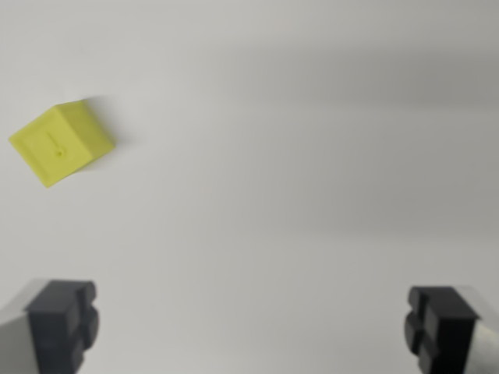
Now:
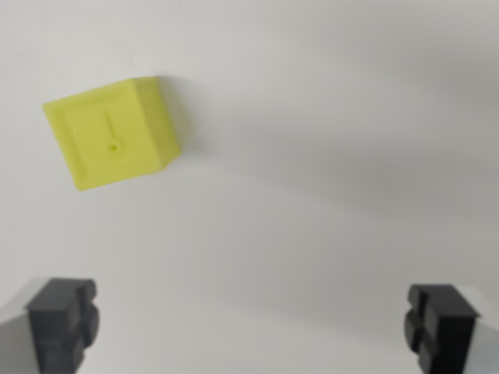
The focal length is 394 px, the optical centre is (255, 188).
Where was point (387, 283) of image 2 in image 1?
[294, 202]
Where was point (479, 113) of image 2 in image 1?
[313, 60]
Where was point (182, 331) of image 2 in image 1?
[161, 277]
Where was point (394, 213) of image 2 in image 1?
[280, 149]
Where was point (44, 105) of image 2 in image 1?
[9, 138]
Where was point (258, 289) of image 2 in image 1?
[203, 232]
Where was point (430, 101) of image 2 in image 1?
[275, 62]
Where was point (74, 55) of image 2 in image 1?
[25, 102]
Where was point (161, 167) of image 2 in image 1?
[93, 157]
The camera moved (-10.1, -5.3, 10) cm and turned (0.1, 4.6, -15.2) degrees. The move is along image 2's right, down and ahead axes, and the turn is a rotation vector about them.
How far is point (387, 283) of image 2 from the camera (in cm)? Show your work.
In image 1: (294, 202)
Lens distortion: small
With the camera's turn undone = (294, 202) rotated by (-0.1, -4.6, 15.2) degrees = (258, 208)
Parallax in x = 258 - 387 = -129 px
Pixels from centre = 258 - 255 = 3 px
Depth = (focal length * move right - pixels from centre * move ahead) / parallax = (394 * (-10.1) - 3 * 10) / (-129) = (-3979.4 - 30) / (-129) = -4009.4 / (-129) = 31.1 cm
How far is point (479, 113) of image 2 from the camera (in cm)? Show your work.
In image 1: (313, 60)
Lens distortion: small
With the camera's turn undone = (313, 60) rotated by (-0.1, -4.6, 15.2) degrees = (312, 78)
Parallax in x = 312 - 479 = -167 px
Pixels from centre = 312 - 255 = 57 px
Depth = (focal length * move right - pixels from centre * move ahead) / parallax = (394 * (-10.1) - 57 * 10) / (-167) = (-3979.4 - 570) / (-167) = -4549.4 / (-167) = 27.2 cm
